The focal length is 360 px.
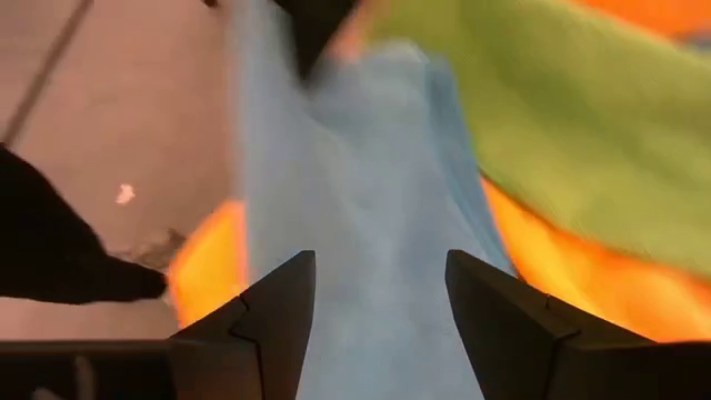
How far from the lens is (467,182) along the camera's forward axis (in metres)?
0.20

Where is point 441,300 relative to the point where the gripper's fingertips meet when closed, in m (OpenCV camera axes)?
(0.035, 0.031, 0.071)

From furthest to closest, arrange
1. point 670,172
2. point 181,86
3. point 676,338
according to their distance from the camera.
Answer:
point 181,86 > point 670,172 > point 676,338

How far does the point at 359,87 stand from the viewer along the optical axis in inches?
8.63

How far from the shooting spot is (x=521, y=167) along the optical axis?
194mm

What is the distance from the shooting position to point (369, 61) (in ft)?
0.72

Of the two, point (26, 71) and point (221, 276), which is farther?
point (26, 71)

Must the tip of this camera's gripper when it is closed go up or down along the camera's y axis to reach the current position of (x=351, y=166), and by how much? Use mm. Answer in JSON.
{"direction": "up", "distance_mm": 40}

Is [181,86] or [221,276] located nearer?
[221,276]

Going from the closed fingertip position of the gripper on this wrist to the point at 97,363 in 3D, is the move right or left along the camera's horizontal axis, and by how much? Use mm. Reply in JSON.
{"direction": "left", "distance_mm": 36}

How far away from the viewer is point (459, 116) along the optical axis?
8.20 inches

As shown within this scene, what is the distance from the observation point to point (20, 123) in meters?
1.68

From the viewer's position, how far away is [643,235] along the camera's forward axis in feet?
0.55

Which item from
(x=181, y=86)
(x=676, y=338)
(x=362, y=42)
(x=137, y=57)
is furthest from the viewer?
(x=137, y=57)

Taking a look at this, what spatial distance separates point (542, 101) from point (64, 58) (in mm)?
2372

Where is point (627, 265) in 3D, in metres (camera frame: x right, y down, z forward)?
(0.131, 0.030, 0.169)

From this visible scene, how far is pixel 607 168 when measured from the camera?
18.3 cm

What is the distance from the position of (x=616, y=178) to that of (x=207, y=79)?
1.61m

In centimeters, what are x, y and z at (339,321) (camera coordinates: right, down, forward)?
(-0.6, 6.2, 18.6)

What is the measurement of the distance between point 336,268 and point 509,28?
0.523ft

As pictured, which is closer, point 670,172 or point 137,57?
point 670,172

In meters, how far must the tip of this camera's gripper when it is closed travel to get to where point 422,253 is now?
0.09

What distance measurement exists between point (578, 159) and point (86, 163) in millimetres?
1760

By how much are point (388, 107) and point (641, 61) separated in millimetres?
126

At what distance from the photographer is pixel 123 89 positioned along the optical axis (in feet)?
5.30

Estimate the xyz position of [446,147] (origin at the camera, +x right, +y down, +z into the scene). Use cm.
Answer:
(5.5, -3.2, 20.9)
